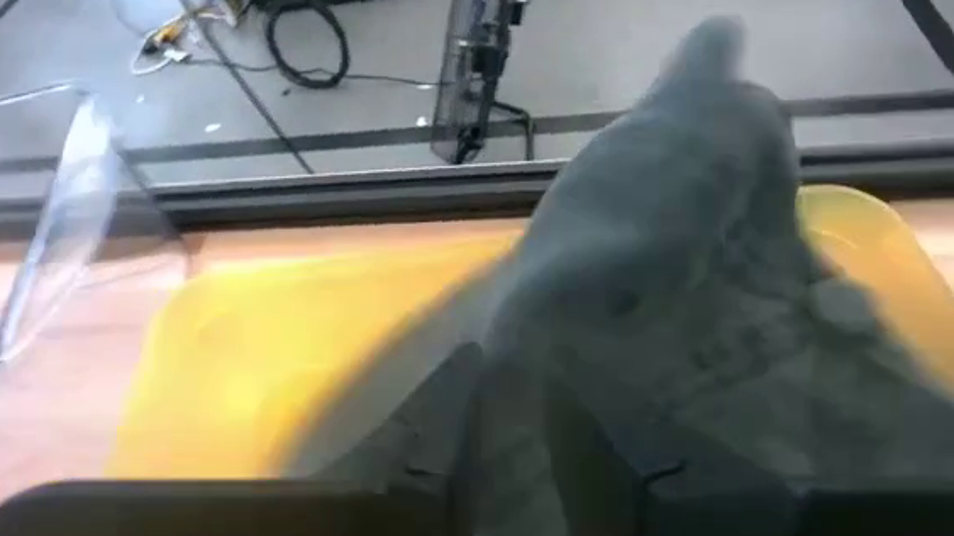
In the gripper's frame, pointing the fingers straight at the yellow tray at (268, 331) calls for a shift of 9.7 cm to the left and 5.4 cm down.
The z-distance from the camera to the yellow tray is 24.2 cm.
